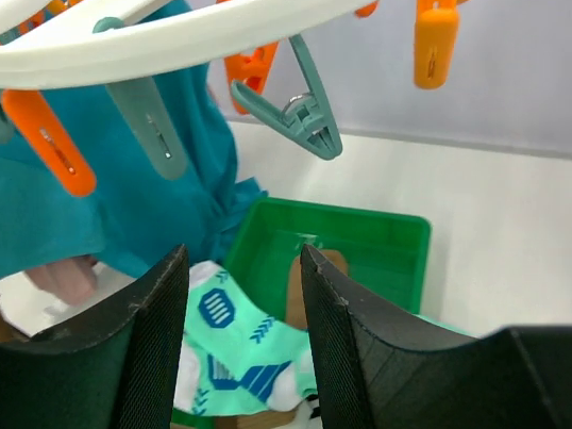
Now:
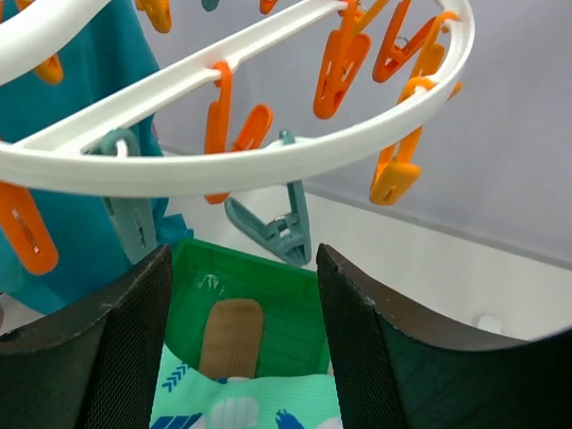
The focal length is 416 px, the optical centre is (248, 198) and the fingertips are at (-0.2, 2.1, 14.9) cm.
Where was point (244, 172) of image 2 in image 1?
[227, 29]
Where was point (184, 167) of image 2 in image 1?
[166, 33]
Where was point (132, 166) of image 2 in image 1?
[118, 40]
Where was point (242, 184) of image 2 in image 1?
[230, 45]
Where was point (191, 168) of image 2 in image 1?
[174, 33]
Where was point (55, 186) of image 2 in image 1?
[58, 80]
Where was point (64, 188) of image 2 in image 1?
[67, 81]
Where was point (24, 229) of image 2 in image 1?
[57, 151]
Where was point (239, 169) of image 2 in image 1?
[221, 27]
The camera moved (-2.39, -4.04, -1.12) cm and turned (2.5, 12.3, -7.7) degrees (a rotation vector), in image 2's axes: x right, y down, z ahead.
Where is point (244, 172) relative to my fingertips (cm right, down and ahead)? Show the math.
In image 1: (227, 29)
Lens distortion: small
Corrected for the turn = (227, 29) rotated by (-2.5, -12.3, 7.7) degrees = (159, 38)
Parallax in y = 38 - 172 = -134 px
Pixels from centre = 38 - 198 = -160 px
Depth = (focal length * move down - pixels from centre * move ahead) / parallax = (416 * (-4.04) - (-160) * (-1.12)) / (-134) = (-1680.64 - 179.2) / (-134) = -1859.84 / (-134) = 13.9 cm
Right of the camera = (x - centre x) * depth / focal length = (244 - 248) * 13.9 / 416 = -0.1 cm
Down from the camera = (y - centre y) * depth / focal length = (172 - 198) * 13.9 / 416 = -0.9 cm
From the fingertips = (right, down, depth) - fingertips = (-0.1, -0.9, 13.9) - (-0.2, 2.1, 14.9) = (0.1, -3.0, -1.0) cm
Would the fingertips close on that exact spot? no
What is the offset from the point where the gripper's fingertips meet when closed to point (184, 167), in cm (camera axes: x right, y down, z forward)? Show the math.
In image 1: (166, 33)
Lens distortion: small
Corrected for the turn = (166, 33) rotated by (-2.5, -12.3, 7.7) degrees = (94, 28)
Parallax in y = 28 - 167 = -139 px
Pixels from centre = 28 - 198 = -170 px
Depth = (focal length * move down - pixels from centre * move ahead) / parallax = (416 * (-4.04) - (-170) * (-1.12)) / (-139) = (-1680.64 - 190.4) / (-139) = -1871.04 / (-139) = 13.5 cm
Right of the camera = (x - centre x) * depth / focal length = (184 - 248) * 13.5 / 416 = -2.1 cm
Down from the camera = (y - centre y) * depth / focal length = (167 - 198) * 13.5 / 416 = -1.0 cm
From the fingertips = (right, down, depth) - fingertips = (-2.1, -1.0, 13.5) - (-0.2, 2.1, 14.9) = (-1.9, -3.1, -1.4) cm
Would the fingertips close on that exact spot? no
